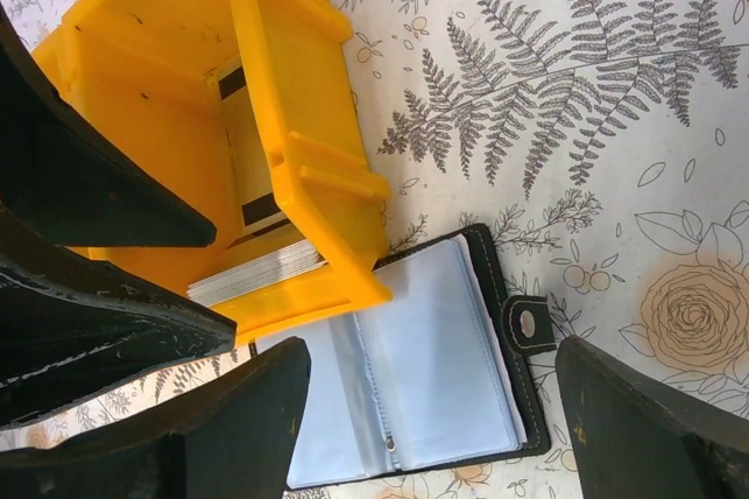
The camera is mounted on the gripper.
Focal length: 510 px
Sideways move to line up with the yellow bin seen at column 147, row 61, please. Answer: 15 cm to the left
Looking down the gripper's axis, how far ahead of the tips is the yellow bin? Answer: 18 cm
